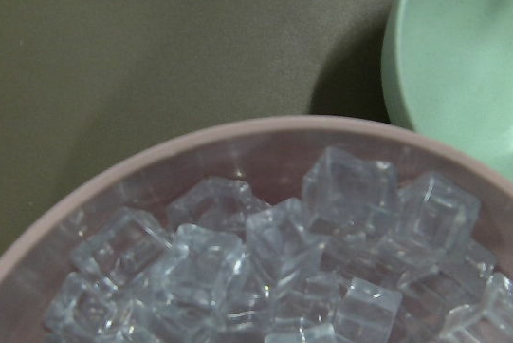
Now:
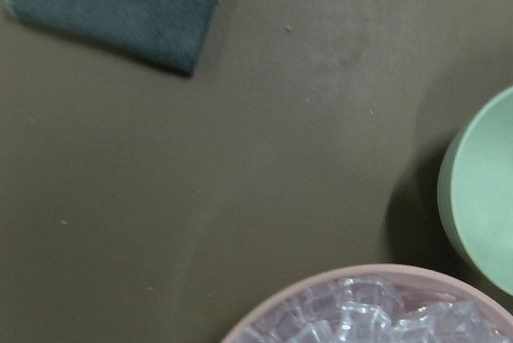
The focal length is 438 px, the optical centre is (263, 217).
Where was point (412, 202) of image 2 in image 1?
[349, 87]
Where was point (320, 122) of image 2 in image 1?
out of view
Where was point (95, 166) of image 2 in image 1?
out of view
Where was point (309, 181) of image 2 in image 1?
[195, 42]
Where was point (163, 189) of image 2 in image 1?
out of view
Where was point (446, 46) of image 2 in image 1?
out of view
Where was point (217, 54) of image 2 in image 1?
out of view
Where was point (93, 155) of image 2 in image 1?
out of view
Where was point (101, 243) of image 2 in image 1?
out of view
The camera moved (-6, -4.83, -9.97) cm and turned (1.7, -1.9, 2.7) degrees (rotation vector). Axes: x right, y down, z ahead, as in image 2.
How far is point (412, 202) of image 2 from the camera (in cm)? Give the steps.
Same point in image 1: (349, 87)
Lens distortion: small
Corrected for the turn = (349, 87) rotated by (-1.7, 1.9, -2.7) degrees = (357, 96)
Shift in y = 96 − 202 = -106 px
Pixels from centre = 96 − 217 = -121 px
Depth = (focal length × move down − pixels from centre × move ahead) / shift = (438 × (-4.83) − (-121) × (-9.97)) / (-106) = (-2115.54 − 1206.37) / (-106) = -3321.91 / (-106) = 31.3 cm
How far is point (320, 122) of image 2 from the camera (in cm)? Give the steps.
Same point in image 1: out of view, so can't triangulate
Depth by eye ≈ 30.4 cm
